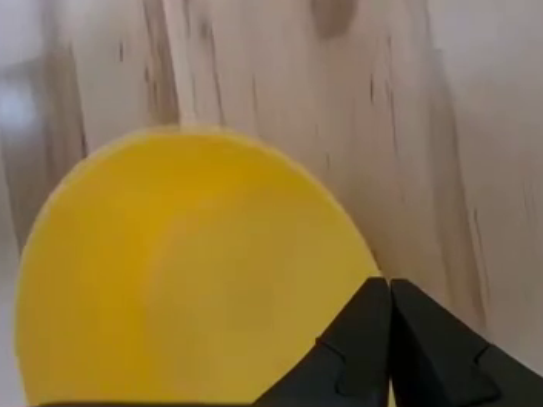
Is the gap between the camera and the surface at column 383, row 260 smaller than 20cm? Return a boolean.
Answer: True
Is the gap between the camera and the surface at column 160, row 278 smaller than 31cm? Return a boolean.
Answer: True
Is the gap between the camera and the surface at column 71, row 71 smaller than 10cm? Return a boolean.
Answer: False
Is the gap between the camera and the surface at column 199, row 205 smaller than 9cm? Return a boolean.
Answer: False
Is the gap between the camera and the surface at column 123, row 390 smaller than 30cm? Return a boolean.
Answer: True
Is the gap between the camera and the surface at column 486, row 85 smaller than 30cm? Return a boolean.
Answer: True
